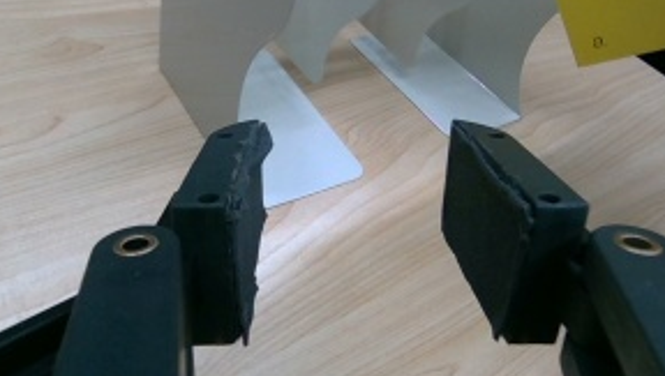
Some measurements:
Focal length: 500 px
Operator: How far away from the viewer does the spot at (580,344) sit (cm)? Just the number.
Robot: 7.7
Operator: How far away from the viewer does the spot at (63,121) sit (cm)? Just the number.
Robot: 28.4
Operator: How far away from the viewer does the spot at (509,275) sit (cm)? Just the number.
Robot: 8.4
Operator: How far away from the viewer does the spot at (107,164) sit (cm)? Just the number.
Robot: 27.2
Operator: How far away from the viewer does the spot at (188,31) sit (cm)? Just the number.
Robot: 27.8
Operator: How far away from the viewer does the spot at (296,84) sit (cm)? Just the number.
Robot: 36.7
